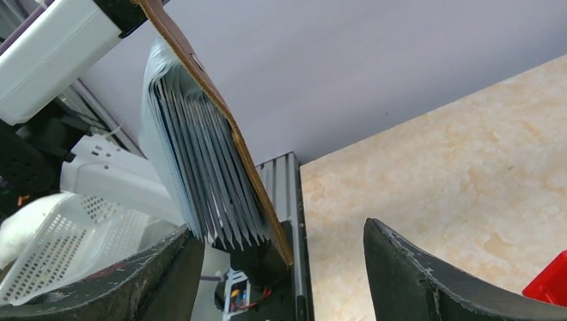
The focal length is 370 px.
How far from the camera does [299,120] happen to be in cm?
75.3

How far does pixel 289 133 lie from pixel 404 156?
0.243 meters

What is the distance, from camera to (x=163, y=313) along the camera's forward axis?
0.325 ft

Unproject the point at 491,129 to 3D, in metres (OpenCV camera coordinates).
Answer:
(0.333, -0.049, 0.582)

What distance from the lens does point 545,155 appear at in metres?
0.498

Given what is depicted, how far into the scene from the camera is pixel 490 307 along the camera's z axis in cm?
6.4

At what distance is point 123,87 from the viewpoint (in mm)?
717

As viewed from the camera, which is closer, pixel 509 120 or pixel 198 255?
pixel 198 255

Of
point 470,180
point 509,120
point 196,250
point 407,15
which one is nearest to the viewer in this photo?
point 196,250

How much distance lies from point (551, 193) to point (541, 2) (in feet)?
1.203

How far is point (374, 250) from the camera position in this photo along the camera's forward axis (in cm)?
12.7

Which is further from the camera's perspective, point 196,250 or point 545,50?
point 545,50

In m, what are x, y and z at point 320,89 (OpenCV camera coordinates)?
(0.070, -0.136, 0.715)

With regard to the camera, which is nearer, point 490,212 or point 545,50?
point 490,212

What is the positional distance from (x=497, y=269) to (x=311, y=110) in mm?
440

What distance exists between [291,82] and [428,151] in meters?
0.279

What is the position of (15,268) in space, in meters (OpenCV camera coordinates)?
(-0.537, 0.215, 0.742)

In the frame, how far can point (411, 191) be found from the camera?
22.19 inches

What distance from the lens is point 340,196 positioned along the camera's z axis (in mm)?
632

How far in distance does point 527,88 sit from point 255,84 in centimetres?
47.5

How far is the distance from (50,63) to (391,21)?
520 millimetres

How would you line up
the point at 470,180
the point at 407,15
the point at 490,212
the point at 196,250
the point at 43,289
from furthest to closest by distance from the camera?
the point at 43,289
the point at 407,15
the point at 470,180
the point at 490,212
the point at 196,250

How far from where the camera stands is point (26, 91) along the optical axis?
361 mm
